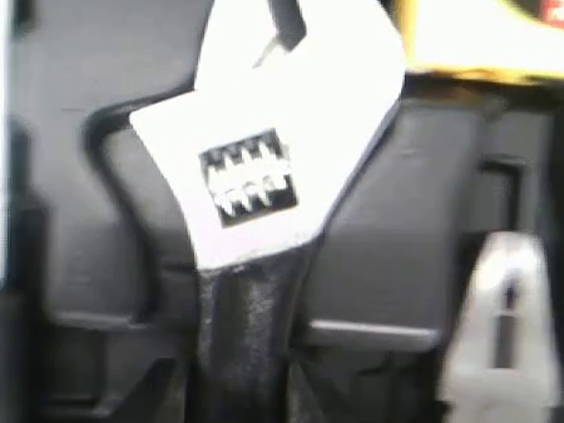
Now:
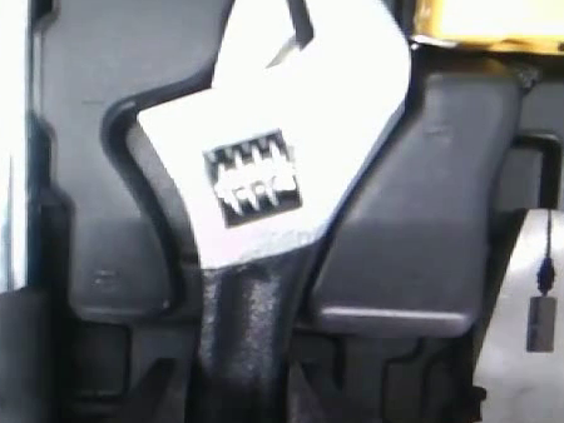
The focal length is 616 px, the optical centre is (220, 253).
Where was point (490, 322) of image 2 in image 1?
[458, 338]
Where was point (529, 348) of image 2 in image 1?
[494, 365]
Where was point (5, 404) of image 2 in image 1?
out of view
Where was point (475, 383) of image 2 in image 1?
[443, 397]
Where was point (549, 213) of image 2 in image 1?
[515, 235]
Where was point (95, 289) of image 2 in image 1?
[72, 294]
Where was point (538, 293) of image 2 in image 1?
[504, 312]
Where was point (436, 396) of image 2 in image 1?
[403, 408]
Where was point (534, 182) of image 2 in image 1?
[499, 205]
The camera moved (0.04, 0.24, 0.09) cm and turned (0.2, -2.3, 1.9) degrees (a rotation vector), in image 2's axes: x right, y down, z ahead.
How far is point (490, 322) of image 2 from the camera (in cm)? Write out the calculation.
Same point in image 1: (458, 338)
Lens distortion: small
Without the rotation = (458, 338) rotated by (-0.2, 2.3, -1.9) degrees = (490, 333)
Parallax in y = 333 − 322 = 11 px
Pixels from centre = 333 − 253 = 80 px
Depth = (focal length × move down − pixels from centre × move ahead) ÷ parallax = (616 × 0.24 − 80 × 0.09) ÷ 11 = (147.84 − 7.2) ÷ 11 = 140.64 ÷ 11 = 12.8 cm
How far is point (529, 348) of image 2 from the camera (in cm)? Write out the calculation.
Same point in image 1: (494, 365)
Lens distortion: small
Without the rotation = (494, 365) rotated by (-0.2, 2.3, -1.9) degrees = (528, 360)
Parallax in y = 360 − 348 = 12 px
Pixels from centre = 360 − 253 = 107 px
Depth = (focal length × move down − pixels from centre × move ahead) ÷ parallax = (616 × 0.24 − 107 × 0.09) ÷ 12 = (147.84 − 9.63) ÷ 12 = 138.21 ÷ 12 = 11.5 cm
